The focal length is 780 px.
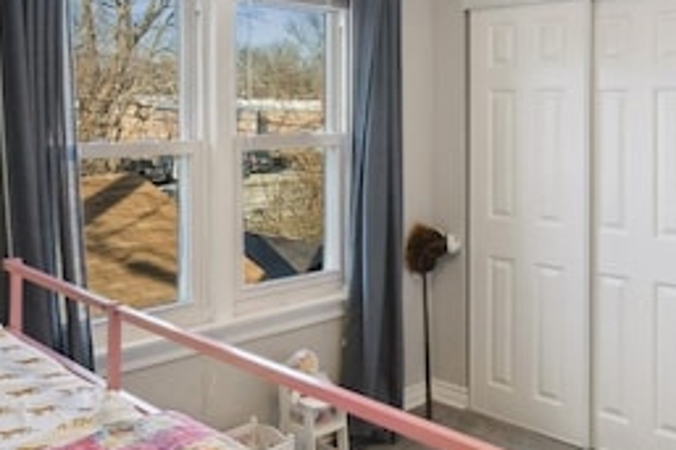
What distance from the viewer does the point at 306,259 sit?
362 cm

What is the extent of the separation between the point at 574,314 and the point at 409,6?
5.41 ft

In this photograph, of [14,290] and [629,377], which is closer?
[14,290]

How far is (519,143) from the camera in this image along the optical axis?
366cm

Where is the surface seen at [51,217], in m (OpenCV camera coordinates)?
(-0.90, -0.03, 2.43)

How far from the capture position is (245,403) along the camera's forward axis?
3239mm

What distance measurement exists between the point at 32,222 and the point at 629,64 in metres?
2.44

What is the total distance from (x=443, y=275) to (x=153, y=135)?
1761 mm

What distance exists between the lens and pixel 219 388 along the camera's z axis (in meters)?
3.14

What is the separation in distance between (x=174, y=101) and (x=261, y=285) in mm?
894

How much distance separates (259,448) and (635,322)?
65.0 inches

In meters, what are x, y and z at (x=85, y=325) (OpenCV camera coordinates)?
(-0.81, 0.31, 2.53)

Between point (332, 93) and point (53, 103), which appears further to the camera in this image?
point (332, 93)

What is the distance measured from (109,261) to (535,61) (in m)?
2.07

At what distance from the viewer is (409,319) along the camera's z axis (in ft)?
13.1

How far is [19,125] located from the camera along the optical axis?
2329 mm

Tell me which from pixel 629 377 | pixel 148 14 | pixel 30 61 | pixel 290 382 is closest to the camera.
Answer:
pixel 290 382

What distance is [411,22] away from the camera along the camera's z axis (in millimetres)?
3808

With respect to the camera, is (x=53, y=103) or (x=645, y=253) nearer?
(x=53, y=103)

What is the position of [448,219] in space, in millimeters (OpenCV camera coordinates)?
(556, -42, 3980)

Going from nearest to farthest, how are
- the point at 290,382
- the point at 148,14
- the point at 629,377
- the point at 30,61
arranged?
the point at 290,382 → the point at 30,61 → the point at 148,14 → the point at 629,377

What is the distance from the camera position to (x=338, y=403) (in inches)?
53.3

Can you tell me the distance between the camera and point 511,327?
3824 mm
